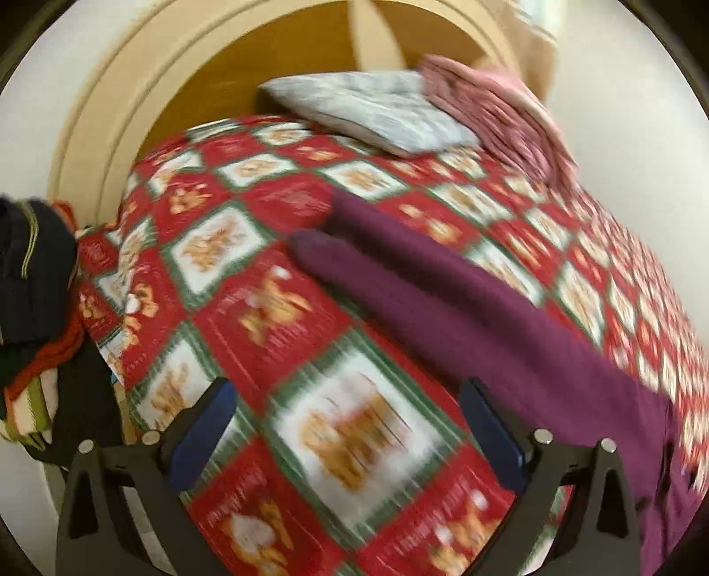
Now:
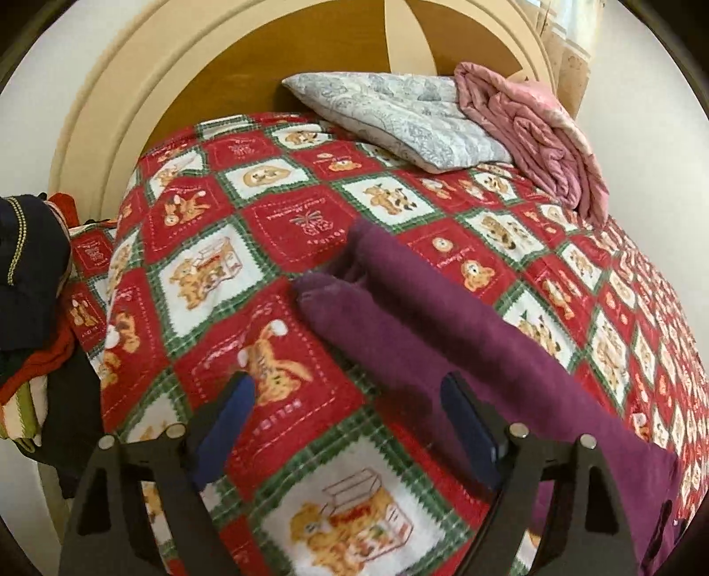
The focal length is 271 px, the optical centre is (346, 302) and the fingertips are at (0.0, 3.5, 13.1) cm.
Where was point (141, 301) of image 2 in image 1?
[156, 274]
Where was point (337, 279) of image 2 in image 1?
[325, 235]
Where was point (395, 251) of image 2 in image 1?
[372, 214]
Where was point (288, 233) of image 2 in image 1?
[281, 209]
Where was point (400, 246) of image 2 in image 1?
[376, 211]
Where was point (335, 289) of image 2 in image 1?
[324, 241]
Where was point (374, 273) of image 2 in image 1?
[356, 230]
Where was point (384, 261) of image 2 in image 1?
[364, 221]
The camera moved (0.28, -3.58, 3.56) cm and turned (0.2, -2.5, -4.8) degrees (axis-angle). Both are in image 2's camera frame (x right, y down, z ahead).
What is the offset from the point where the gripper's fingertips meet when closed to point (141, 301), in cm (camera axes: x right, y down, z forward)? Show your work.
Same point in image 1: (156, 274)
Lens distortion: too large to triangulate
Depth ~ 15.6 cm
Right of the camera ~ -15.0 cm
Down from the camera ~ -0.1 cm
From the fingertips = (right, down, depth) - fingertips = (-15.0, -0.1, 15.6) - (0.0, 3.5, 13.1) = (-15.0, -3.6, 2.5) cm
Between the fingers? no
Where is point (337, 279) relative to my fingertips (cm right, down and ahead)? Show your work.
Same point in image 1: (325, 235)
Lens distortion: small
Without the rotation = (325, 235) rotated by (-0.2, 2.5, 4.8) degrees = (342, 235)
Shift in y = 235 - 279 = -44 px
Pixels from centre = 235 - 302 = -67 px
Depth = (focal length * move down - pixels from centre * move ahead) / shift = (271 * (-3.58) - (-67) * 3.56) / (-44) = (-970.18 - (-238.52)) / (-44) = -731.66 / (-44) = 16.6 cm
Right of the camera = (x - centre x) * depth / focal length = (337 - 346) * 16.6 / 271 = -0.6 cm
Down from the camera = (y - centre y) * depth / focal length = (279 - 302) * 16.6 / 271 = -1.4 cm
From the fingertips = (right, down, depth) - fingertips = (-0.6, -1.4, 16.6) - (0.0, 3.5, 13.1) = (-0.6, -4.9, 3.5) cm
Between the fingers? no
